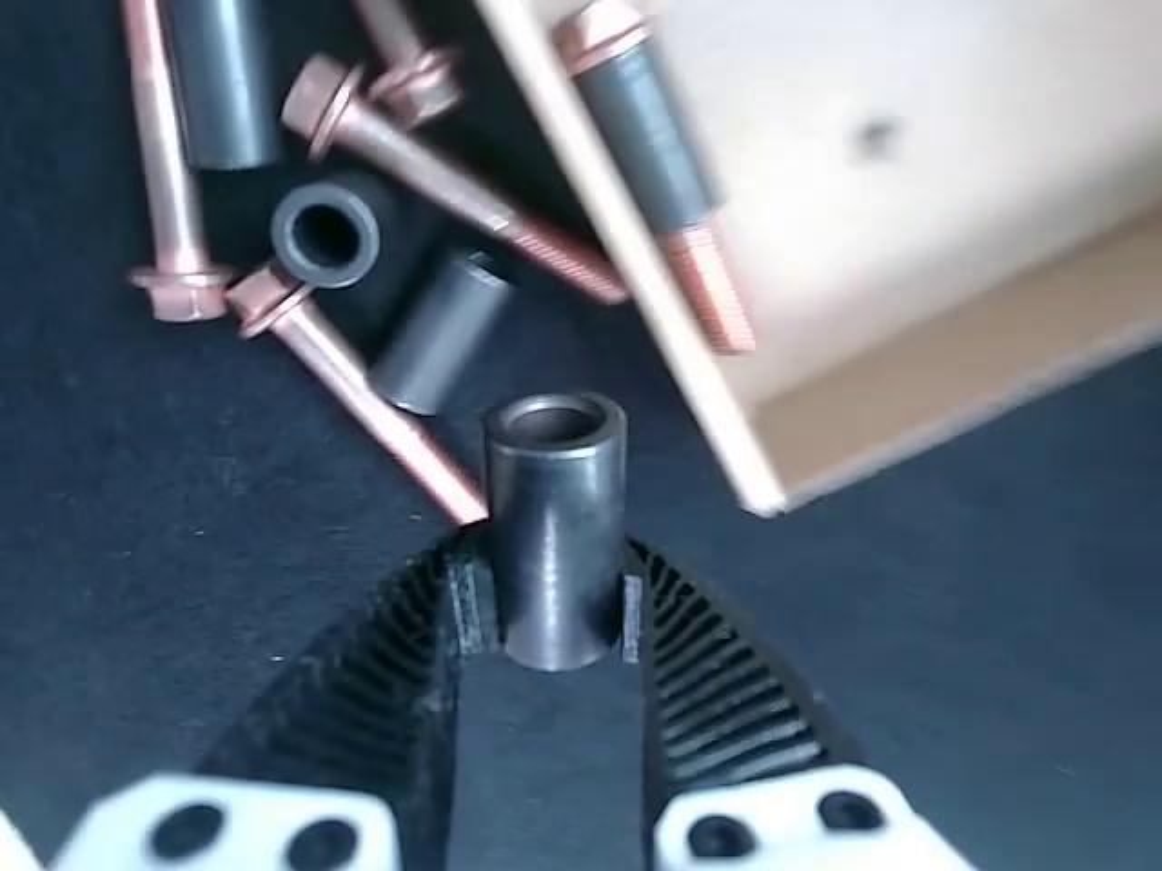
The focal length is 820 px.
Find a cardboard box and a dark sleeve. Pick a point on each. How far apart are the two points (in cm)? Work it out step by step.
Cardboard box: pixel (799, 254), depth ≈ 17.9 cm
Dark sleeve: pixel (554, 518), depth ≈ 11.3 cm
Difference across the image ≈ 7.2 cm
Depth difference = 17.9 − 11.3 = 6.6 cm
Distance = √(difference across the image² + depth difference²) = √(7.2² + 6.6²) = 9.8 cm
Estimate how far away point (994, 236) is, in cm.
18.2
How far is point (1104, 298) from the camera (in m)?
0.18
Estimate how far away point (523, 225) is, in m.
0.17
